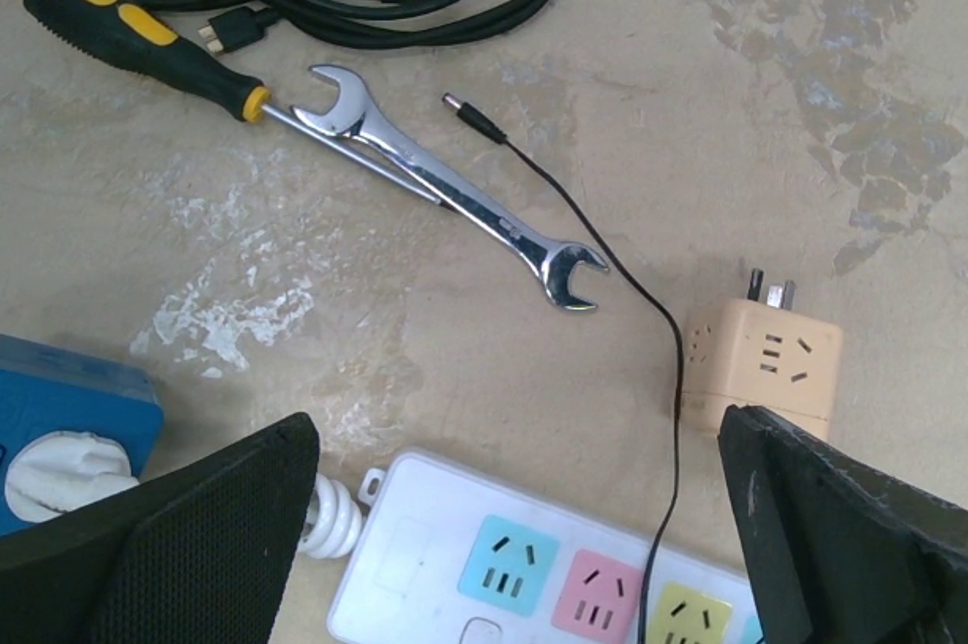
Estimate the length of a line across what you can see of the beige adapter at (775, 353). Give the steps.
Real size ~ 6.7 cm
Edges: (686, 349), (839, 357)
Size in the image = sqrt((839 - 686)**2 + (357 - 349)**2) = 153 px
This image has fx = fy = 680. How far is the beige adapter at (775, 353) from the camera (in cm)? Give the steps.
Distance = focal length * real size / size in the image = 680 * 6.7 / 153 = 29.8 cm
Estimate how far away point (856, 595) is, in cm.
8.7
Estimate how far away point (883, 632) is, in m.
0.081
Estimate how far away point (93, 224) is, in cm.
29.5
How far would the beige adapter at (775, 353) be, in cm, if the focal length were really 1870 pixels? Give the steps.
Distance = focal length * real size / size in the image = 1870 * 6.7 / 153 = 81.9 cm
